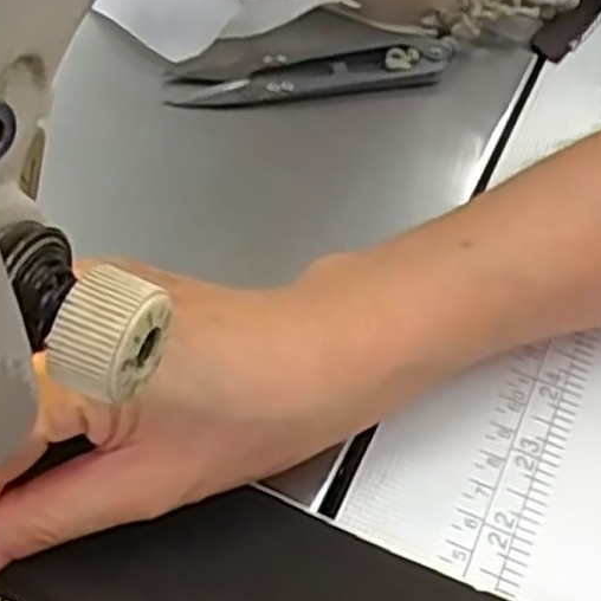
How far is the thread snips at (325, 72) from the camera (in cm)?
34.7
